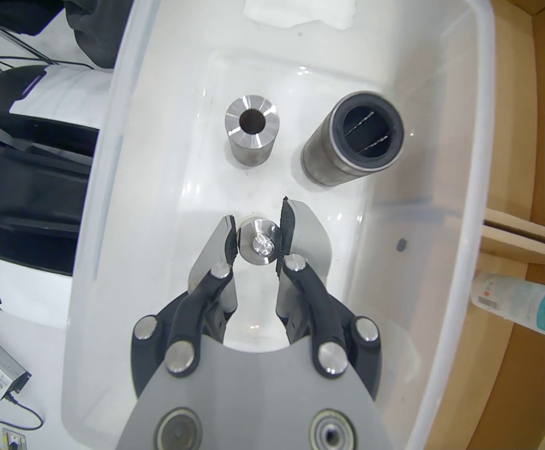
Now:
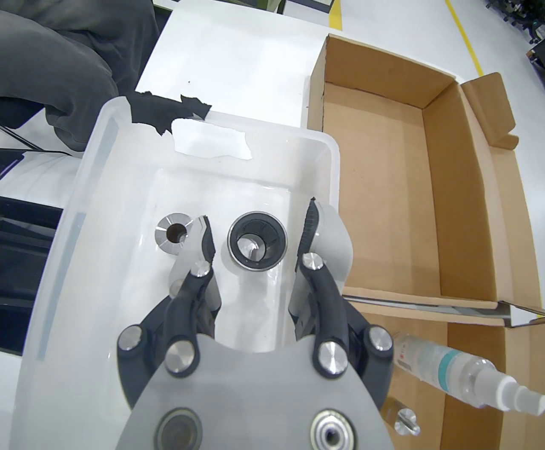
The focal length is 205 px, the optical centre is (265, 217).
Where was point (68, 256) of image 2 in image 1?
[129, 129]
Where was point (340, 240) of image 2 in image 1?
moved
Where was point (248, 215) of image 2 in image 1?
[355, 96]
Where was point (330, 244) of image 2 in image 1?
moved
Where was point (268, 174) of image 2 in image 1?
[358, 61]
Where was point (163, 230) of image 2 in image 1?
[237, 117]
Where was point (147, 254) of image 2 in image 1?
[206, 159]
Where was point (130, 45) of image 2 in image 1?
out of view
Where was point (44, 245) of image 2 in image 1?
[79, 169]
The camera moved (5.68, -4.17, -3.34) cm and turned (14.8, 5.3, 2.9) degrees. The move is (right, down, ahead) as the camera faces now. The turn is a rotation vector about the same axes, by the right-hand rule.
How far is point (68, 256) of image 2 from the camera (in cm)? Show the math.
Match in image 1: (129, 129)
Lens distortion: too large to triangulate
Estimated depth ≈ 13.5 cm
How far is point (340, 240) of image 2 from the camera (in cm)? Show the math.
Match in image 1: it moved, so can't triangulate
Estimated depth ≈ 9.9 cm
